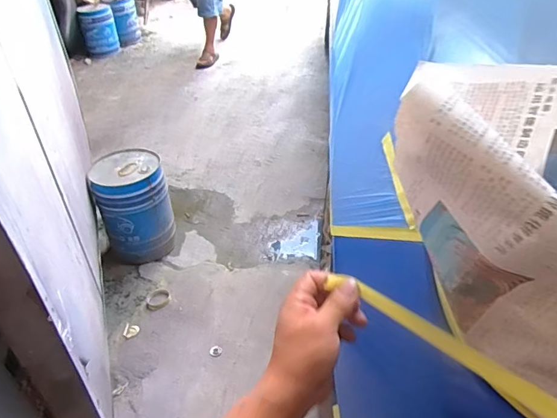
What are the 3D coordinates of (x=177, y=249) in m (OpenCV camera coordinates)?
(-0.410, 0.165, 1.683)

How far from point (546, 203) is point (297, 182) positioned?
6.074ft

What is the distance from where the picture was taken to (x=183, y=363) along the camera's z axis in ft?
3.815

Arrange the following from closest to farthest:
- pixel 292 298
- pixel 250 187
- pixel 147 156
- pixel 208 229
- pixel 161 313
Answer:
pixel 292 298
pixel 161 313
pixel 147 156
pixel 208 229
pixel 250 187

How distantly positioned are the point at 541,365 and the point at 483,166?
0.571 feet

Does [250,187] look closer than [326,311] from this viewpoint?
No

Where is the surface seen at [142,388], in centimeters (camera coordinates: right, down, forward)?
(-37.1, 48.9, 109.0)

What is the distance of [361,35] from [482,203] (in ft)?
1.498

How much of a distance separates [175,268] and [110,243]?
0.309 metres

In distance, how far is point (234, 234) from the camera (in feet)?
5.841

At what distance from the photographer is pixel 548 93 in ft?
1.171

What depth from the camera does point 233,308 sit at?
1357 millimetres

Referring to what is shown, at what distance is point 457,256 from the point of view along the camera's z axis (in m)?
0.333

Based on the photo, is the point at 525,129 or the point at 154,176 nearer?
the point at 525,129

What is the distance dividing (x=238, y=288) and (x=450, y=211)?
1190 mm

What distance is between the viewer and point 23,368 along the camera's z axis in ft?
2.030

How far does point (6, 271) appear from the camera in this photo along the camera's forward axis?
1.717 ft

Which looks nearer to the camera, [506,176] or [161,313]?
[506,176]

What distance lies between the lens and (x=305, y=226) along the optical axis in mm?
1804

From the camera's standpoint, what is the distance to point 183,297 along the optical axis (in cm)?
144.8

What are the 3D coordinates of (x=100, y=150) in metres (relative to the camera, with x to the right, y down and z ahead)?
(-1.071, -0.348, 2.489)

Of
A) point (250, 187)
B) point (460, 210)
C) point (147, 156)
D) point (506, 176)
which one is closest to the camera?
point (506, 176)
